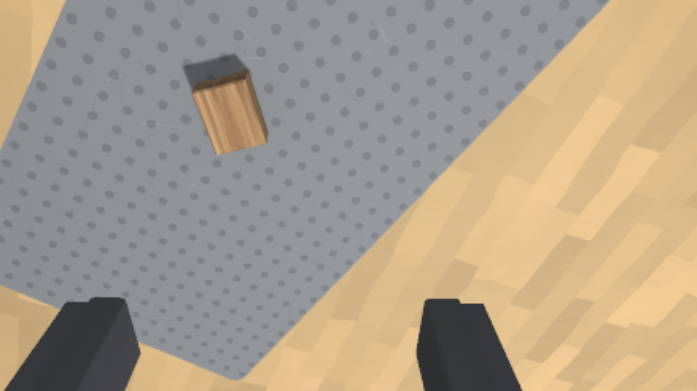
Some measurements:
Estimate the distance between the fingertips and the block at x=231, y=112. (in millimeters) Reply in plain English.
About 177 mm.
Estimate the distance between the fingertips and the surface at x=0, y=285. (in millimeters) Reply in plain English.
About 338 mm.
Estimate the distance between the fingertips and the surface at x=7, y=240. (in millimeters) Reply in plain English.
About 307 mm.
